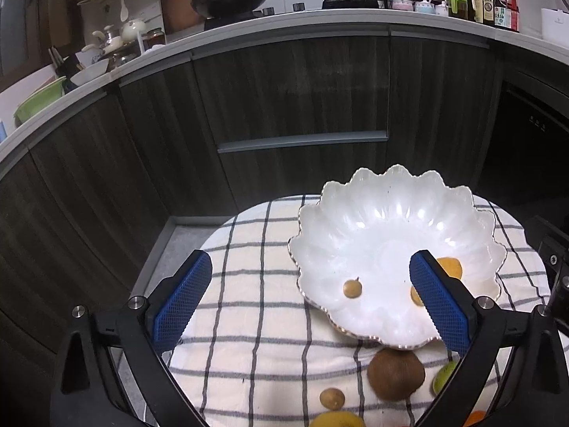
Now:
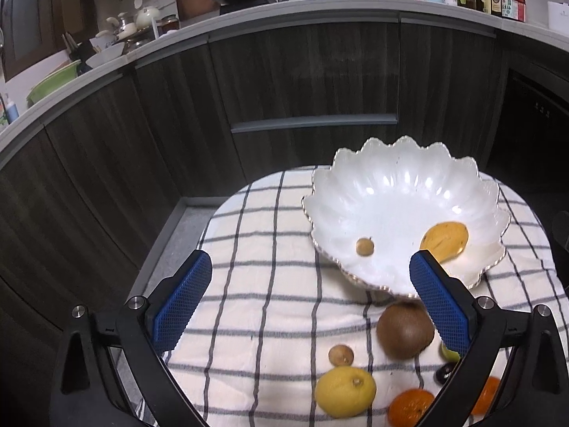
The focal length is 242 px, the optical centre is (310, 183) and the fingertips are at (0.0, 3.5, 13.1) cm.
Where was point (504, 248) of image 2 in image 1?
[499, 279]
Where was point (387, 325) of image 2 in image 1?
[378, 370]
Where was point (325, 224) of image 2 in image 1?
[313, 265]
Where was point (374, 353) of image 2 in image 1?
[366, 394]
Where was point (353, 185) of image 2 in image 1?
[342, 219]
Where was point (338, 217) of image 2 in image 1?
[327, 255]
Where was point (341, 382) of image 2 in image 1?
[331, 426]
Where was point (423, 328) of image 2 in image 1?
[413, 372]
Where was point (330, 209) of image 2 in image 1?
[319, 248]
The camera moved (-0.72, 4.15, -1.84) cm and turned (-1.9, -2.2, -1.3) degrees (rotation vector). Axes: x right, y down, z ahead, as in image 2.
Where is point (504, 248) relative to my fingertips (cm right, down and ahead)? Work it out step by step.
In image 1: (499, 279)
Lens distortion: too large to triangulate
Depth ≈ 20.5 cm
Right of the camera ≈ 22.4 cm
Down from the camera ≈ 7.5 cm
From the fingertips = (right, down, depth) − fingertips = (22.4, 7.5, 20.5) − (0.0, 3.5, 13.1) = (22.4, 4.0, 7.4) cm
Between the fingers? no
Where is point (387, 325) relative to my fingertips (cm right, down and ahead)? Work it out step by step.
In image 1: (378, 370)
Lens distortion: too large to triangulate
Depth ≈ 19.9 cm
Right of the camera ≈ 7.6 cm
Down from the camera ≈ 13.9 cm
From the fingertips = (right, down, depth) − fingertips = (7.6, 13.9, 19.9) − (0.0, 3.5, 13.1) = (7.6, 10.4, 6.8) cm
Between the fingers? no
